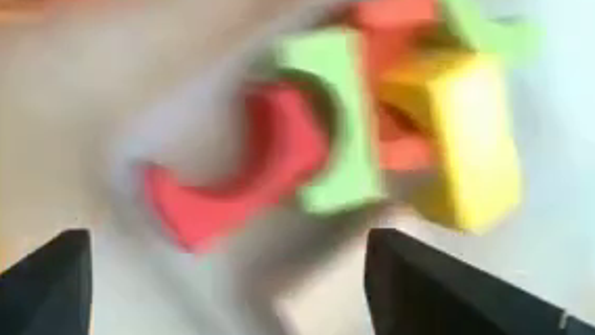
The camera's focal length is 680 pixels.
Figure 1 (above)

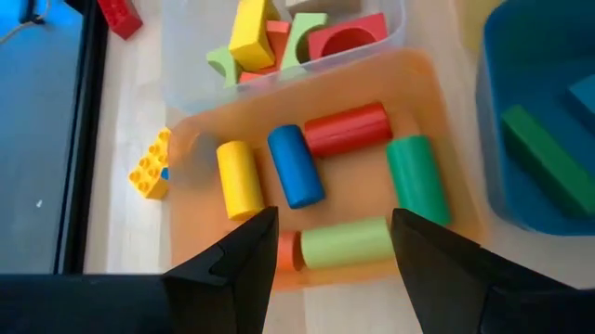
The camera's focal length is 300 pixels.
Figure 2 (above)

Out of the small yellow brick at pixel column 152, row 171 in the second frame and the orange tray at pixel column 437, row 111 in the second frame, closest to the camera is the orange tray.
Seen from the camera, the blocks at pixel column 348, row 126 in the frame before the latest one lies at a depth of 9.7 inches.
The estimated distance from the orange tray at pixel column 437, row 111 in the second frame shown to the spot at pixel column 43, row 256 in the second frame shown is 16.1 inches.
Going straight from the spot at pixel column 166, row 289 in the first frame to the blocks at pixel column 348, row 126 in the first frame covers 3.5 inches.
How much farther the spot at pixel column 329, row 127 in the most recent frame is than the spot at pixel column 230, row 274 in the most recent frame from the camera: 6.4 inches.
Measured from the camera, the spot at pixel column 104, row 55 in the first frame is 8.9 inches away.
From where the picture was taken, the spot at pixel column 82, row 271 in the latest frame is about 12.2 inches away.
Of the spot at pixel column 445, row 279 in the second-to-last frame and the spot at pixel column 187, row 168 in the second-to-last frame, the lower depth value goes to the spot at pixel column 445, row 279 in the second-to-last frame.
